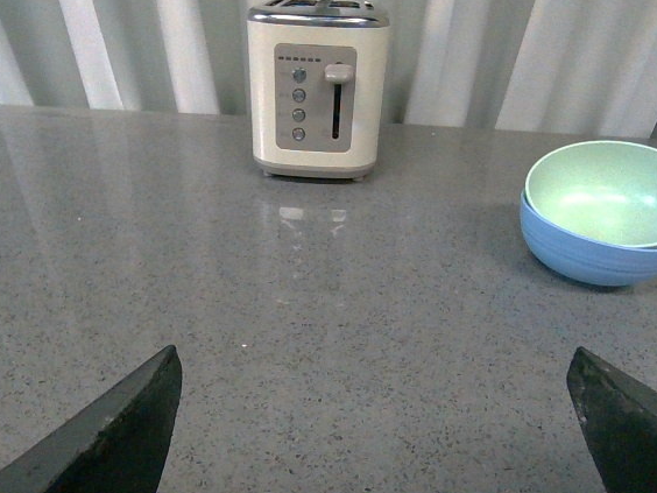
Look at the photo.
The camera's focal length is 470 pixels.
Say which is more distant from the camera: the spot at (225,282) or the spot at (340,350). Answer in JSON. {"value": "spot at (225,282)"}
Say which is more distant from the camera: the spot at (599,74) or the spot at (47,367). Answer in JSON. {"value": "spot at (599,74)"}
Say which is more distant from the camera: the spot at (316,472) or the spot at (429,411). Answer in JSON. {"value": "spot at (429,411)"}
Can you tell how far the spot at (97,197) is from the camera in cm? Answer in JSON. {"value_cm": 51.8}
